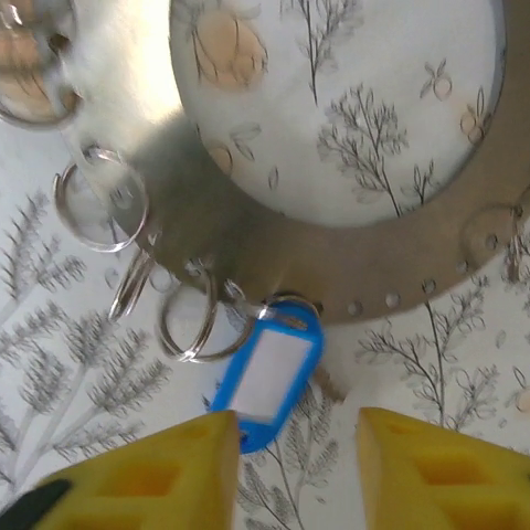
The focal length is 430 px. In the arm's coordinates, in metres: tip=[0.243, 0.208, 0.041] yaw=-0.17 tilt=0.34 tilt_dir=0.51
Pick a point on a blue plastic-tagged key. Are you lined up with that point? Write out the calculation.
Blue plastic-tagged key: pixel (266, 377)
Spot straight below the gripper: (278, 387)
Gap right in the image ≈ -0.003 m
Gap up in the image ≈ 0.002 m
Image right, in the arm's axes = (cos(yaw), sin(yaw)) = (cos(-0.17), sin(-0.17)) = (0.986, -0.169)
Image up, in the arm's axes = (-sin(yaw), cos(yaw)) = (0.169, 0.986)
Move = gap right × image right + gap up × image up = -0.003 × (0.986, -0.169) + 0.002 × (0.169, 0.986) = (-0.003, 0.002) m
Target = tip + move = (0.243, 0.208) + (-0.003, 0.002) = (0.240, 0.210) m
Distance to move = √((-0.003)² + 0.002²) = 0.004 m
Lined up (within 0.02 m)? 0.004 < 0.02, so yes
